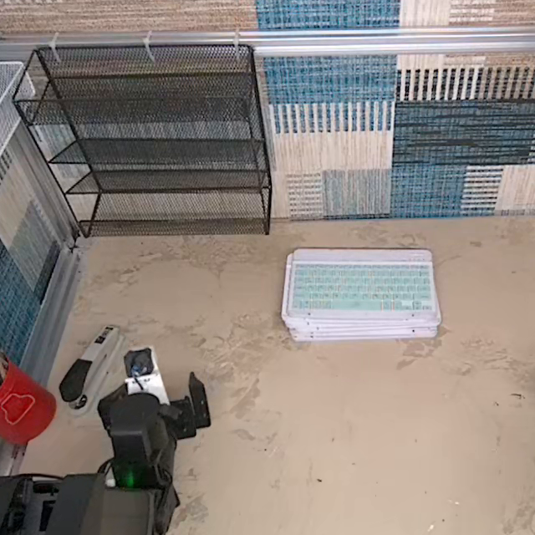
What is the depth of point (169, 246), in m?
1.21
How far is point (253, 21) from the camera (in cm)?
95.1
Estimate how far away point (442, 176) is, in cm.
120.1
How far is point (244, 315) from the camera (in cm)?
109.5
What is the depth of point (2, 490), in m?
0.50
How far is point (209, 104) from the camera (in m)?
1.07
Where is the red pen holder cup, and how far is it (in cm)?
(19, 412), 89.8 cm
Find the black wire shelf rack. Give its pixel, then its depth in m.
(137, 140), 1.120 m
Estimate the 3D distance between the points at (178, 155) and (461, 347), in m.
0.60
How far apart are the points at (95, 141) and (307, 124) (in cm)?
37.1
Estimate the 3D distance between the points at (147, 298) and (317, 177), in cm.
38.0
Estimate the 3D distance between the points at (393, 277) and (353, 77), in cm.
34.0
